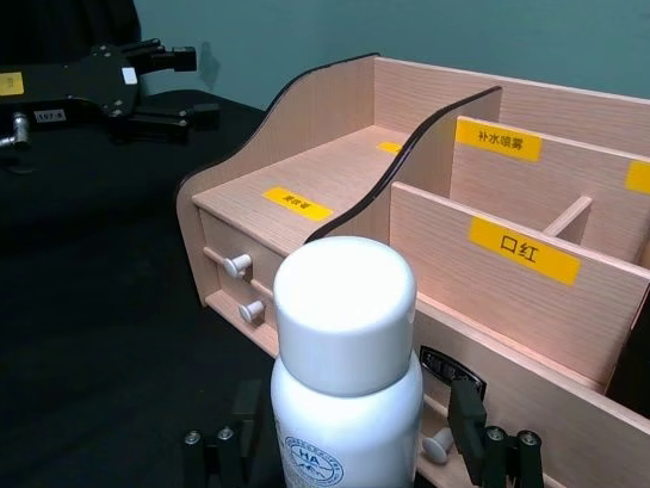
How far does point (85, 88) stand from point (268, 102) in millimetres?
395

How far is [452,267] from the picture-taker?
23.6 centimetres

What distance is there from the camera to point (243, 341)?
300mm

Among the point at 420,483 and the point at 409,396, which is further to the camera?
the point at 420,483

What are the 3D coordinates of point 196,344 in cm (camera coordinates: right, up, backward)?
(-8.2, -6.4, -30.0)

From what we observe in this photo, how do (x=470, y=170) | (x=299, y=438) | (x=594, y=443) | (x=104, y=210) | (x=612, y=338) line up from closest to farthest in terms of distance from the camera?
(x=299, y=438) < (x=594, y=443) < (x=612, y=338) < (x=470, y=170) < (x=104, y=210)

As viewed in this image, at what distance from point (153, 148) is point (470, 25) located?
39.4 cm

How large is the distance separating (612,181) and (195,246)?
240 millimetres

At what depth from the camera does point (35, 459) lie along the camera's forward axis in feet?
0.78

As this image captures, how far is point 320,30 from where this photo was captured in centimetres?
56.5

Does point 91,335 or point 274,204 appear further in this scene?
point 91,335

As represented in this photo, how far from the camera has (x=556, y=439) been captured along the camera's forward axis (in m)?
0.16

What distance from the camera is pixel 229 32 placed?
0.70 meters

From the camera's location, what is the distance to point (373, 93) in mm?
372

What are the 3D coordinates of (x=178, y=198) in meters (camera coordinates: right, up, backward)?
(-0.088, 0.027, -0.285)

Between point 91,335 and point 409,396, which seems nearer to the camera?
point 409,396

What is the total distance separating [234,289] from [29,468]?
0.14m

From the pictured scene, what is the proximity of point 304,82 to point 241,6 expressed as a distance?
409mm

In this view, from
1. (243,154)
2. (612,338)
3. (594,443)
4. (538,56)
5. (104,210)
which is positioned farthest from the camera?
(104,210)

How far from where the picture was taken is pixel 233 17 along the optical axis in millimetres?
675

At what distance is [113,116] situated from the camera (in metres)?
0.31

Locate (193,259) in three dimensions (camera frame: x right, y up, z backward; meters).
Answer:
(-0.086, -0.010, -0.310)

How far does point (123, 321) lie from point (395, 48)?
1.244 ft
